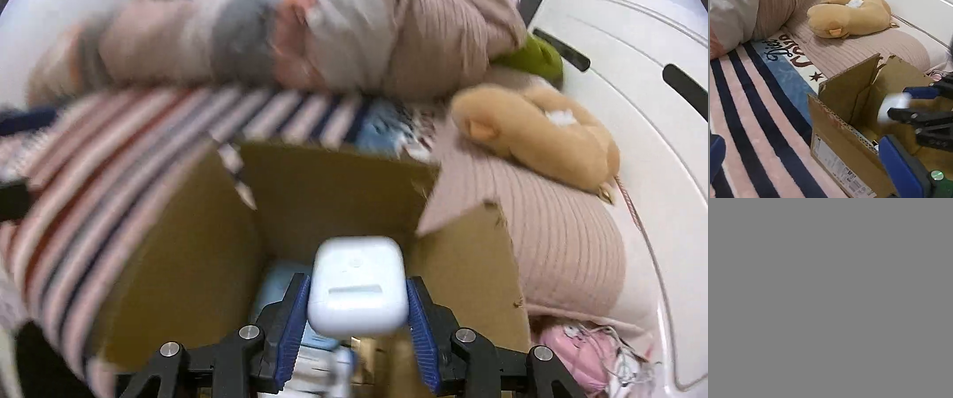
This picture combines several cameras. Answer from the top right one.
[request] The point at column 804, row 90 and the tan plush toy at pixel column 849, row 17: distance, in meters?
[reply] roughly 0.250 meters
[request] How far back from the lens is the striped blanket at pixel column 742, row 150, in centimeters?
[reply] roughly 32.6 centimeters
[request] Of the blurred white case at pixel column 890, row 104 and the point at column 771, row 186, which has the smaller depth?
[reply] the blurred white case at pixel column 890, row 104
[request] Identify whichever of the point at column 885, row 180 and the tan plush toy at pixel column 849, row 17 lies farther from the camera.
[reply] the tan plush toy at pixel column 849, row 17
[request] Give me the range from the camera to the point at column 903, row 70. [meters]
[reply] roughly 0.313 meters
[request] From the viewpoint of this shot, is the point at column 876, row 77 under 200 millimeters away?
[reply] no
